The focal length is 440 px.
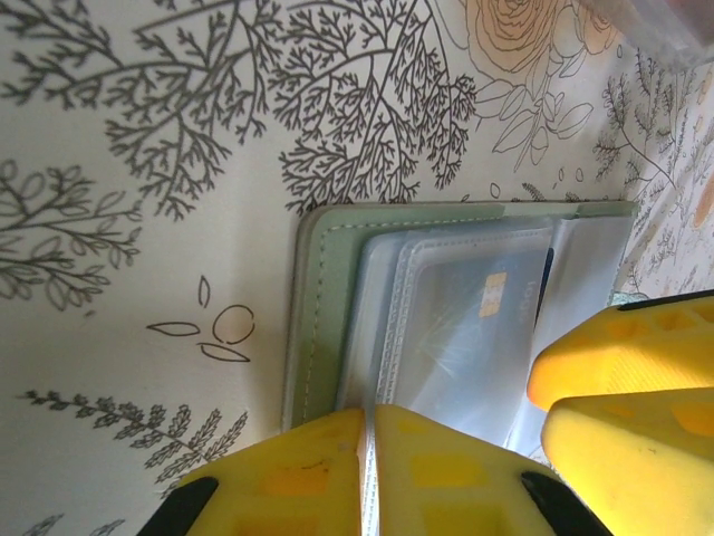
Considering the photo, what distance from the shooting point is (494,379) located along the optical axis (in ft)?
0.411

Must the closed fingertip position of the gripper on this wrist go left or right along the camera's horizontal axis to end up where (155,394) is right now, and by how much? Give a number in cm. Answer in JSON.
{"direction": "left", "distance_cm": 3.3}

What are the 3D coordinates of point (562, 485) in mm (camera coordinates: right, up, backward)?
(29, -31, -61)

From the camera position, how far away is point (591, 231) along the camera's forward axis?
5.70 inches

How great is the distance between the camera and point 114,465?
0.066 meters

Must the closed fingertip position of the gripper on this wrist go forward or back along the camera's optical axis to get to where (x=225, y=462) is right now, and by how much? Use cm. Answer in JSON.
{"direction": "back", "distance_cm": 2.5}

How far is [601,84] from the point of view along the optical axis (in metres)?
0.128

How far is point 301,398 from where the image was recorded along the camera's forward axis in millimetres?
85

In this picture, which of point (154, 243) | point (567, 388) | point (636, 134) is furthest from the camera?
point (636, 134)

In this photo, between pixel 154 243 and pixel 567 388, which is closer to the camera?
pixel 154 243

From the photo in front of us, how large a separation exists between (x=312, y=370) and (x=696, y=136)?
23.1 cm

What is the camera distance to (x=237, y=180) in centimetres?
6.4

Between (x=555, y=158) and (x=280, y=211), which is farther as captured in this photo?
(x=555, y=158)

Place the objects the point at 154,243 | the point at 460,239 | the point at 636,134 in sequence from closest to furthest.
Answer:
the point at 154,243 < the point at 460,239 < the point at 636,134

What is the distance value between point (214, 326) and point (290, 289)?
0.014 meters

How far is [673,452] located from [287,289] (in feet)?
0.251

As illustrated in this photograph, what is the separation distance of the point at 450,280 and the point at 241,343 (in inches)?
1.88

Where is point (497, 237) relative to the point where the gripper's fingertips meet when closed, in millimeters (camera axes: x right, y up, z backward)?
(31, 42, -11)

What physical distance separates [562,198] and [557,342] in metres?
0.045

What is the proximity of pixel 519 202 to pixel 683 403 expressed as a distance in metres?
0.059

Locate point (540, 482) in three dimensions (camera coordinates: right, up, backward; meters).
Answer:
(0.025, -0.030, -0.061)

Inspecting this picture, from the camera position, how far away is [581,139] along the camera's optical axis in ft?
0.431

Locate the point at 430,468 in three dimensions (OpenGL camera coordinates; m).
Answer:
(0.012, -0.033, -0.072)

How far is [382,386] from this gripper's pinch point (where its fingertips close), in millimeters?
9

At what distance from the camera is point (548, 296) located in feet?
0.440

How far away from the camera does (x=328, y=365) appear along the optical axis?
85 mm

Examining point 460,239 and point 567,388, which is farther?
point 567,388
